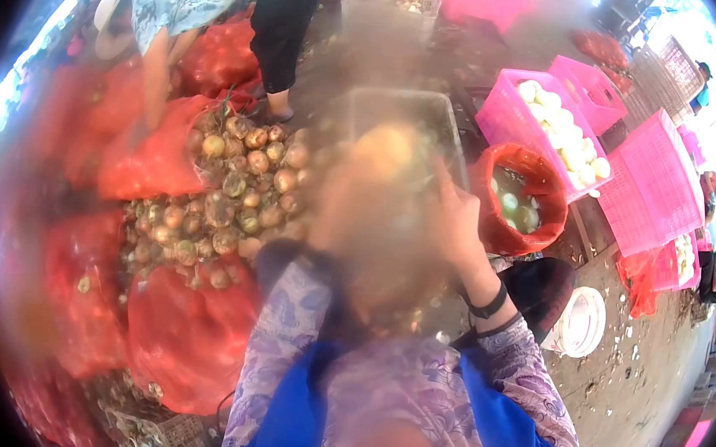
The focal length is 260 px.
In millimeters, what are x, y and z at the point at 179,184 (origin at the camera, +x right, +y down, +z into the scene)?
(-585, -124, 702)

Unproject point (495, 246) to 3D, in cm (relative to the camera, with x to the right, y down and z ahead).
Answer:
(40.3, 7.0, 69.1)

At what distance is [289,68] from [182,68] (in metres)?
0.711

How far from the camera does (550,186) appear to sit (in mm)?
646

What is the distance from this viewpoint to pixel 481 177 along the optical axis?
64.5cm

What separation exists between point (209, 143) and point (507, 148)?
936 millimetres

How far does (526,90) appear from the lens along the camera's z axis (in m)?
0.706

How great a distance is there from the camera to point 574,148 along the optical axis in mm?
640

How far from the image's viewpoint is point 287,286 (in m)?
0.385

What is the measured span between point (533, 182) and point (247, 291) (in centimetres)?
94.8

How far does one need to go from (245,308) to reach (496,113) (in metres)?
1.078

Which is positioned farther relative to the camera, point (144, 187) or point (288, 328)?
point (144, 187)

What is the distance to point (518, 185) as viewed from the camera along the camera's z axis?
0.726 meters

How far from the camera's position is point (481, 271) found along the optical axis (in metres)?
0.363

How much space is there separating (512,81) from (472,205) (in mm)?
695

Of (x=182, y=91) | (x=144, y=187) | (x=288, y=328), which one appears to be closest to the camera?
(x=288, y=328)

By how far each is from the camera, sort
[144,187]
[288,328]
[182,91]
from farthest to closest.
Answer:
[182,91]
[144,187]
[288,328]

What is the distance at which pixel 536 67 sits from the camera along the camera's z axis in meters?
1.273

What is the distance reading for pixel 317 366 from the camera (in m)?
0.313

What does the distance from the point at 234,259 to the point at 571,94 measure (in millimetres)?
1545

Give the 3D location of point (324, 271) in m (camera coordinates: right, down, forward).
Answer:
(-0.054, 0.077, 0.413)
